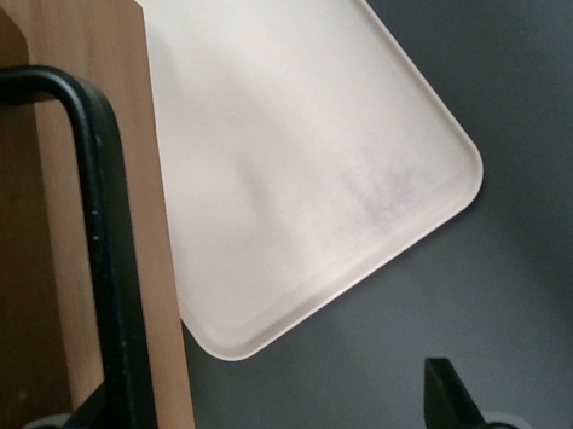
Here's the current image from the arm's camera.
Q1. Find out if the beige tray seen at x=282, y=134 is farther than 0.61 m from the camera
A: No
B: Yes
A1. A

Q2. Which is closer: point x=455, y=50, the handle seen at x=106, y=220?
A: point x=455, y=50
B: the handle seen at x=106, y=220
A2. B

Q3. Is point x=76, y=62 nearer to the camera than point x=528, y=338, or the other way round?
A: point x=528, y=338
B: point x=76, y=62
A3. B

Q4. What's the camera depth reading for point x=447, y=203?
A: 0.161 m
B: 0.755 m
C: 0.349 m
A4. C

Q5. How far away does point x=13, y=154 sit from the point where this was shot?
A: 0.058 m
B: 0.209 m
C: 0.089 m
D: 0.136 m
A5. D

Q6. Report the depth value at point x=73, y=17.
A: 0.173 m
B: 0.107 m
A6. A

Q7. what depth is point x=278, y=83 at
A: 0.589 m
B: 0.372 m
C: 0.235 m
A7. B

